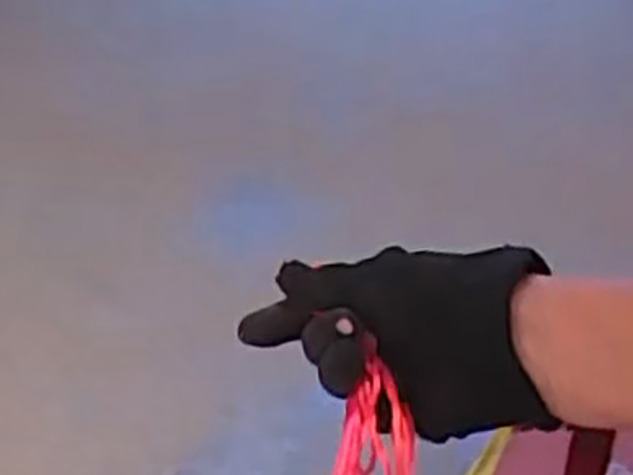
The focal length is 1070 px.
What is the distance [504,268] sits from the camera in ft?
1.517

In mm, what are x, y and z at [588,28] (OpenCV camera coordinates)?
(370, -292, 1618)

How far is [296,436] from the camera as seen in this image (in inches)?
42.56

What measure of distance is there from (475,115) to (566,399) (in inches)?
44.72

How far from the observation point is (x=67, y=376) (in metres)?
1.111

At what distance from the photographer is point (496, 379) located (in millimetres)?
467

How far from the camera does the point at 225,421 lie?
1104 millimetres

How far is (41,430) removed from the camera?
1070 mm

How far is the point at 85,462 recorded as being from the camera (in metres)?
1.053

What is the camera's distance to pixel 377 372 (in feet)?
1.517

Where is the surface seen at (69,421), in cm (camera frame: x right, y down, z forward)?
(-25.6, 19.2, 108.0)

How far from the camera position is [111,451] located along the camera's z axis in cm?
106.6

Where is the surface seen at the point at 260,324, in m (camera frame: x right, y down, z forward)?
(-0.027, 0.041, 0.506)
